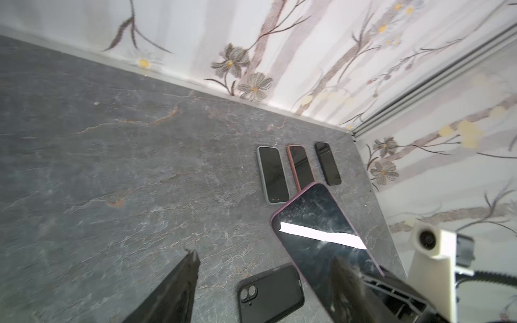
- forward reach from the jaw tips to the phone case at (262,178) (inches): 12.9
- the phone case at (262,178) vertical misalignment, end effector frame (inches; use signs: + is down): 6.3
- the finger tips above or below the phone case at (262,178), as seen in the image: below
